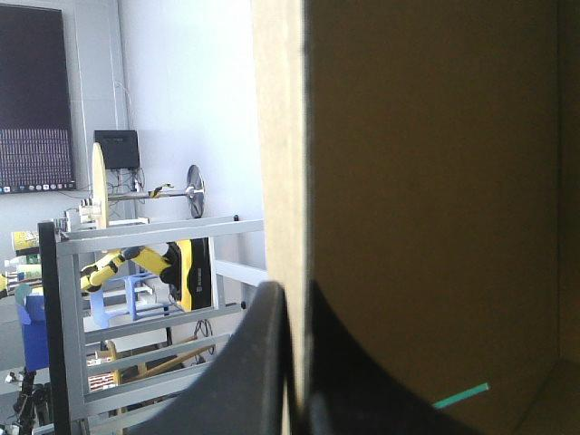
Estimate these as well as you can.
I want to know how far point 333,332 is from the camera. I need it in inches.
3.5 inches.
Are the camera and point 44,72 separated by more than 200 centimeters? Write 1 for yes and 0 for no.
1
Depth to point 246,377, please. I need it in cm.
7.4 centimeters.
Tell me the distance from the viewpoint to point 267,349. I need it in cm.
8.3 centimeters.
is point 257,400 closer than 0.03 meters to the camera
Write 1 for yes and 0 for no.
0
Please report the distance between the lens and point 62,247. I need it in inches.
43.9 inches.
